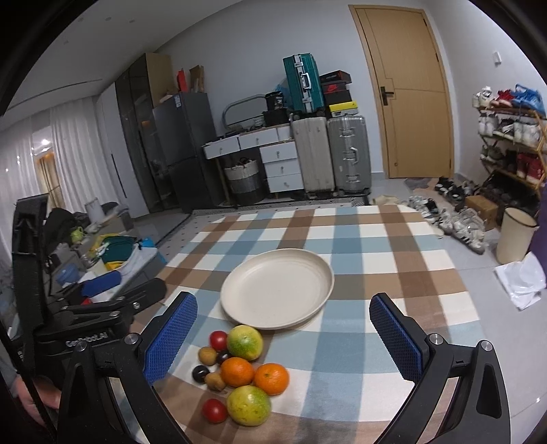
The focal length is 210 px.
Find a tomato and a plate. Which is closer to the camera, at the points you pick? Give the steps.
Tomato: pixel (213, 410), depth ≈ 16.7 cm
Plate: pixel (282, 287), depth ≈ 37.2 cm
Depths: 16.7 < 37.2
Answer: tomato
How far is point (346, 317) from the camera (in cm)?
28.8
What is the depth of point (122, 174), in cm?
251.2
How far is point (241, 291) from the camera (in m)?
0.380
